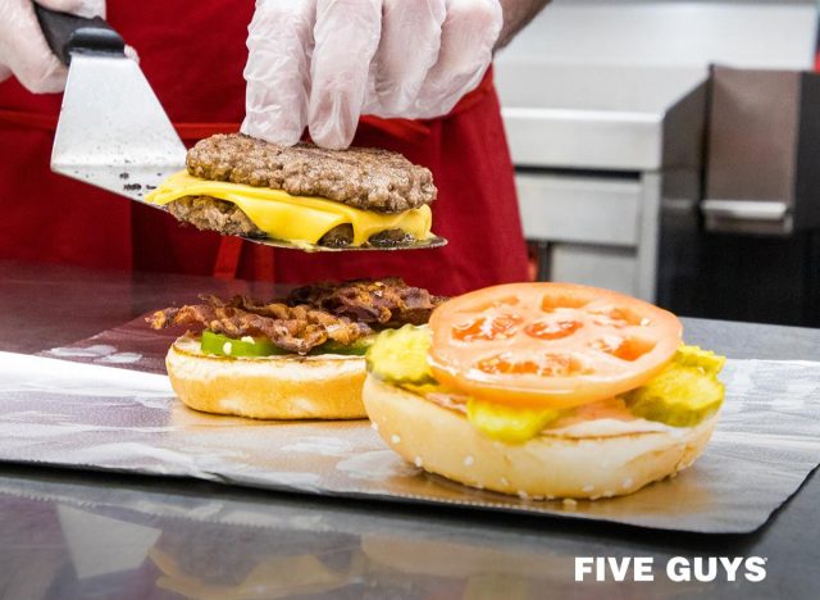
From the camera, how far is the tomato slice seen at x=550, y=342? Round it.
Roughly 62 centimetres
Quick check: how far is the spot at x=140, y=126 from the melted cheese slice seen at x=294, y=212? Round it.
Roughly 13 centimetres
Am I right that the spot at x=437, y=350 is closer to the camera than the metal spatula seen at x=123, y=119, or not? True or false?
True
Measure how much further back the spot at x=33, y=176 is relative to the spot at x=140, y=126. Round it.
Roughly 15 centimetres
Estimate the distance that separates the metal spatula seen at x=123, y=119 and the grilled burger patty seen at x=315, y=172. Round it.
Roughly 14 centimetres
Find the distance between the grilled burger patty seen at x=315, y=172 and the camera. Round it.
Roughly 74 centimetres
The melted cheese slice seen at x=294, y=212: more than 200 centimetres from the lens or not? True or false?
False
